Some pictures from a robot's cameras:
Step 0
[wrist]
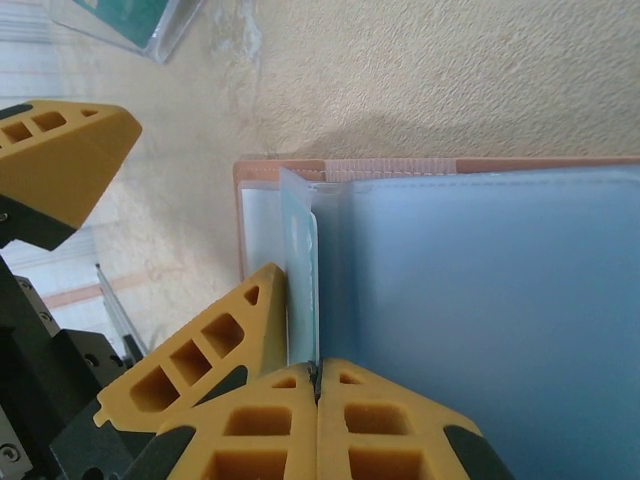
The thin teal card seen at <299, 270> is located 3.2 centimetres from the end effector's fingertips.
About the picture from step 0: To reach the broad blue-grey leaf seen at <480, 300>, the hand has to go right.
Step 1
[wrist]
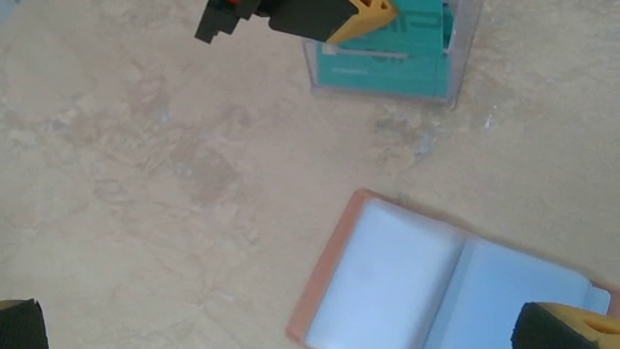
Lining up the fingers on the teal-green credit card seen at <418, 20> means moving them 8.6 centimetres right and 1.1 centimetres up.
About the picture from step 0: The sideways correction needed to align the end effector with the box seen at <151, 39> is 8.1 centimetres left.
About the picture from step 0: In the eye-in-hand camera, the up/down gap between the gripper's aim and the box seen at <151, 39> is 7.3 centimetres up.
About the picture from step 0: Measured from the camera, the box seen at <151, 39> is 18.5 centimetres away.
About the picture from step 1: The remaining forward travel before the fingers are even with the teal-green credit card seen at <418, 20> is 22.9 centimetres.
